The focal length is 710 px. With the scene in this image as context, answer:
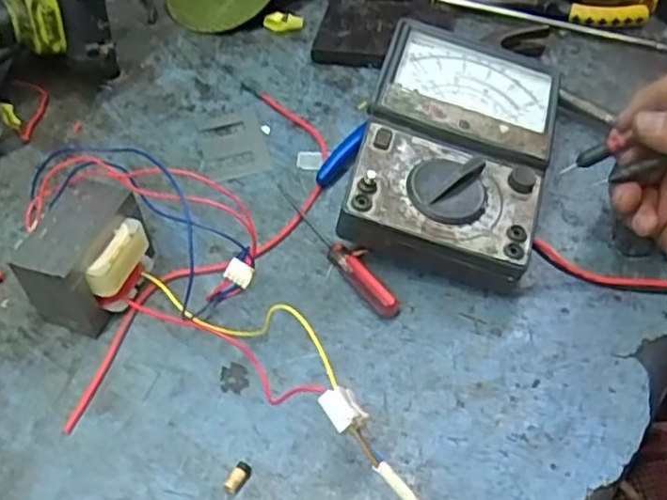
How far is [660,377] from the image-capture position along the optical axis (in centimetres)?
38.1

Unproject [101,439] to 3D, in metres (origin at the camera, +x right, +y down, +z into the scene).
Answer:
(-0.119, 0.097, 0.367)

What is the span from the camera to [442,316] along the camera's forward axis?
0.407 m

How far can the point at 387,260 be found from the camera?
427mm

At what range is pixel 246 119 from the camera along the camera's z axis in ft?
1.702

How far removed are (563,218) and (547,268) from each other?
1.94 inches

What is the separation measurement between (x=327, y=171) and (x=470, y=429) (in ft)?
0.630

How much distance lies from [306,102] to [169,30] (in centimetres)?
15.4

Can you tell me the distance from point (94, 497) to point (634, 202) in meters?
0.324

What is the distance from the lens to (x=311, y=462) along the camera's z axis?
1.163 ft

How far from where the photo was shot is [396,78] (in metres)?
0.449

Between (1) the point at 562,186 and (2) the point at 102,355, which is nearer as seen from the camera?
(2) the point at 102,355

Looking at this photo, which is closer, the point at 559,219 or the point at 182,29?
the point at 559,219

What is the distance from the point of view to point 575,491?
33.6 cm

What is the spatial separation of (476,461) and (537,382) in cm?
5.8

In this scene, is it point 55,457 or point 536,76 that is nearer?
point 55,457

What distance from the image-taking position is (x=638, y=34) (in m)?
0.574

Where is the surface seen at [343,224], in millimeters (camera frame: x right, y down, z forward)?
(6, -14, 395)

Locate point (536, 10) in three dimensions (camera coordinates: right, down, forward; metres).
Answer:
(0.171, -0.201, 0.589)

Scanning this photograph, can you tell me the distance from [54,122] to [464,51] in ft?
0.985

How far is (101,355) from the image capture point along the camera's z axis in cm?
39.7

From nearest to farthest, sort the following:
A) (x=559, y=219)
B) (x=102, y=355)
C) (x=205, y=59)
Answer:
(x=102, y=355), (x=559, y=219), (x=205, y=59)

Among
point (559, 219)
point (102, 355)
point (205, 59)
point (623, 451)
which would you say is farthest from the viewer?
point (205, 59)
